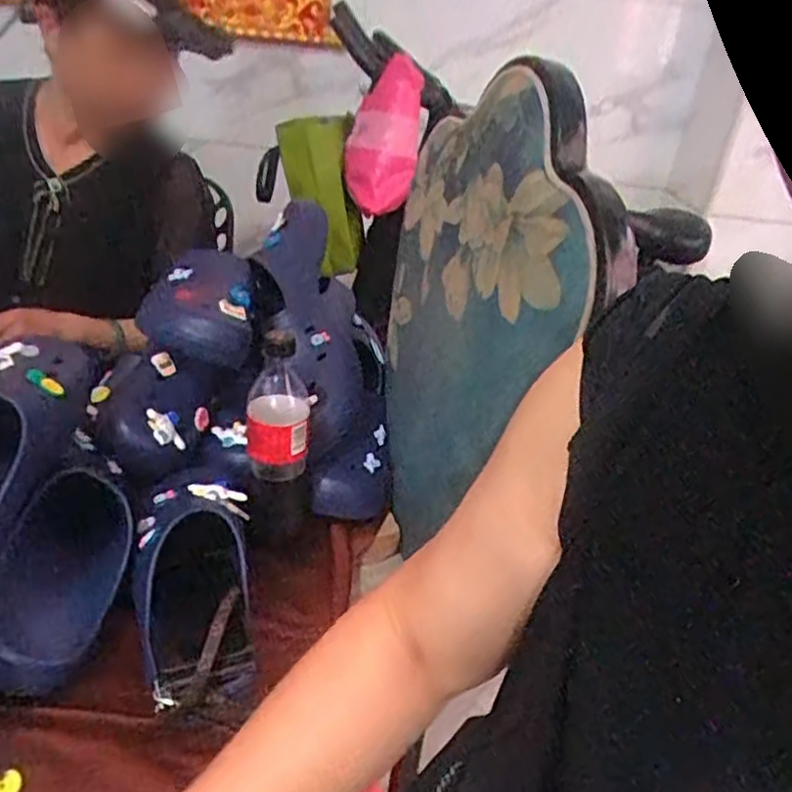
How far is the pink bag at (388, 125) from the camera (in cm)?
119.0
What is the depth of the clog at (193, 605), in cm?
64.5
